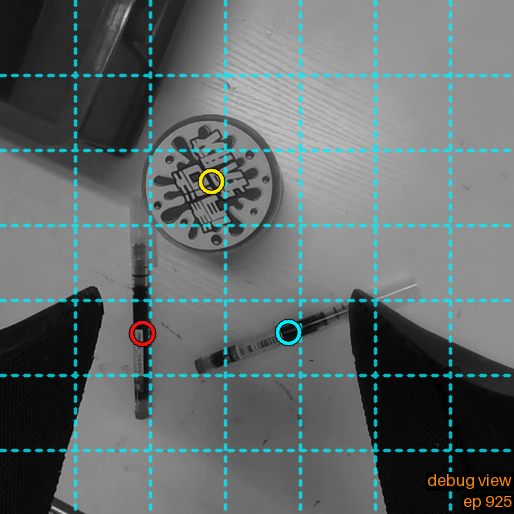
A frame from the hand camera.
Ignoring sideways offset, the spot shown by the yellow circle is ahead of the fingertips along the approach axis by 68 millimeters.
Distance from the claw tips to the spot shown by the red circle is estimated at 143 millimeters.
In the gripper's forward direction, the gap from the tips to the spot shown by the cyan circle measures 48 millimeters.
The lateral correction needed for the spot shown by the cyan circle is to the right.
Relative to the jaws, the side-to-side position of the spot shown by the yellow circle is 8 millimeters left.
